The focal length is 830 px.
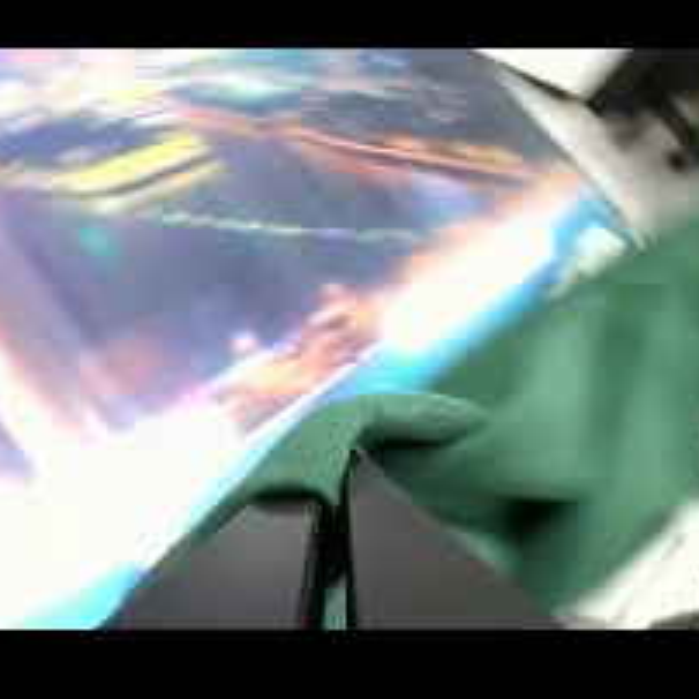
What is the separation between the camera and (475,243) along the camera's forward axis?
101.3 cm

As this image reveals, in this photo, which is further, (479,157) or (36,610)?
(479,157)

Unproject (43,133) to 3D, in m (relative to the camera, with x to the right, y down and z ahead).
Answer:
(-0.298, -0.211, 0.802)

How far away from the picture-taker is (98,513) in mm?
649

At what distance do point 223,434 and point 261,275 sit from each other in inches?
7.27

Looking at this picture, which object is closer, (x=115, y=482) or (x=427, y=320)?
(x=115, y=482)

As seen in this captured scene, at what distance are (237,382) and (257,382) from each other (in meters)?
0.021

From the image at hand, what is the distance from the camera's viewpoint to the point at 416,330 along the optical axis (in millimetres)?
902

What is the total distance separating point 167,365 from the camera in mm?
740

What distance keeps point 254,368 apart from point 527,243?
1.458ft

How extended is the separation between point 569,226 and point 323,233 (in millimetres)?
386

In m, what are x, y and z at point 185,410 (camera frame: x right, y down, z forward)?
(-0.145, 0.053, 0.729)

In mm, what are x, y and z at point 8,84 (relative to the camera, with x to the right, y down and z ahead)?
(-336, -261, 812)

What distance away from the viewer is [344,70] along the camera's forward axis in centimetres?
106.0

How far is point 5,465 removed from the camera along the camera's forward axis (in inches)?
24.94

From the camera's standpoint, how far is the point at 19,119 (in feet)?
2.615

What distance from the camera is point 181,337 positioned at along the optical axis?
0.760 meters

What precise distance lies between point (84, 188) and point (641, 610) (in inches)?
27.16

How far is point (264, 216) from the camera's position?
2.873ft

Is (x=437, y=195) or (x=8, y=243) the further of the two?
(x=437, y=195)

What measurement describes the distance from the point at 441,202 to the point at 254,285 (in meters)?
0.306
